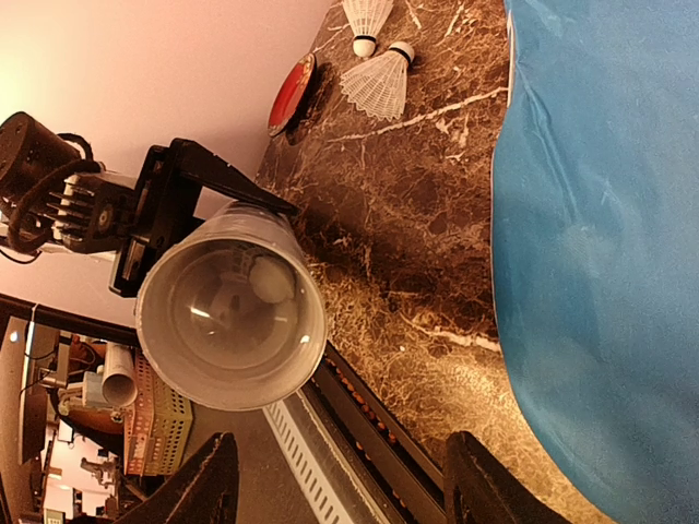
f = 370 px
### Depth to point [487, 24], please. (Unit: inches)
About 9.7 in.

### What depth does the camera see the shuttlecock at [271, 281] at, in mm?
Roughly 137 mm from the viewpoint.

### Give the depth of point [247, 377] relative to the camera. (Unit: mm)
Point [247, 377] sits about 134 mm away.

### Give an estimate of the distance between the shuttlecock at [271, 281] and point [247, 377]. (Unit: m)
Around 0.038 m, point to point.

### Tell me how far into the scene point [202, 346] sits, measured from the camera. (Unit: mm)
Roughly 134 mm from the viewpoint.

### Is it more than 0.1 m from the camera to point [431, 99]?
yes

